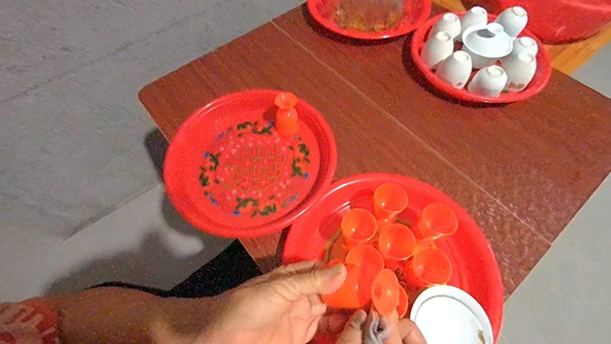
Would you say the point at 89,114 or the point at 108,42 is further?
the point at 89,114

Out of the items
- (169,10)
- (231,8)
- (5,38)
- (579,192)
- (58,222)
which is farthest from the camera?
(58,222)

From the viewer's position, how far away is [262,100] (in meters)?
0.506

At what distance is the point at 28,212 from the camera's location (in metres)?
0.835

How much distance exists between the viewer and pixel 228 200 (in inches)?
17.04

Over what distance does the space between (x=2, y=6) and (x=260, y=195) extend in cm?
58.5

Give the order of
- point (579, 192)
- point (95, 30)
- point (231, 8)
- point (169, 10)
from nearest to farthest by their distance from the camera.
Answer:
point (579, 192), point (95, 30), point (169, 10), point (231, 8)

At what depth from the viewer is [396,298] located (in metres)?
0.239

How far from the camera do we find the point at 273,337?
24.3cm

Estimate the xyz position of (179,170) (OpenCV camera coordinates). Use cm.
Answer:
(-19.8, -0.2, 44.9)

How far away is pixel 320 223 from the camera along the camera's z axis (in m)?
0.401

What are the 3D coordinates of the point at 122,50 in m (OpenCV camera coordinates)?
(-0.440, -0.292, 0.692)

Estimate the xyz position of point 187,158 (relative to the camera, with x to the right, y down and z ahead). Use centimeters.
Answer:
(-19.0, -2.1, 46.3)

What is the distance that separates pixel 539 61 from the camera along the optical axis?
512 mm

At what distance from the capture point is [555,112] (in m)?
0.521

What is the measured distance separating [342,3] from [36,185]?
93.1cm

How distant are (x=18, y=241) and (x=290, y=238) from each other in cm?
97.9

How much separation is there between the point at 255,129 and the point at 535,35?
2.253 feet

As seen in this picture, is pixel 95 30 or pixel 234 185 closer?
pixel 234 185

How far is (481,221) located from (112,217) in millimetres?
1112

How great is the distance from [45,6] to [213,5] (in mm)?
342

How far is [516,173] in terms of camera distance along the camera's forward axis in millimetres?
449

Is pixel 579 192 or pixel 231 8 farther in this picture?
pixel 231 8
